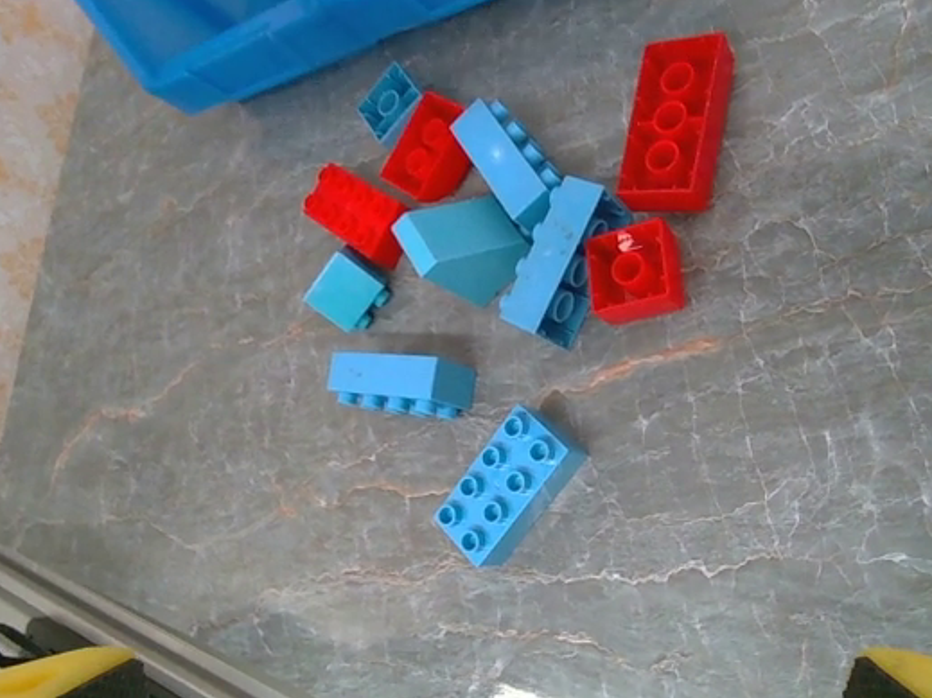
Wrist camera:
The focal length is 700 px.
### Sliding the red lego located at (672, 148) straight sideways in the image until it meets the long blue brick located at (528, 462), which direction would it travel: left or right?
Left.

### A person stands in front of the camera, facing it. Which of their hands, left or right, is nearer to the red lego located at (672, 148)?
Left.

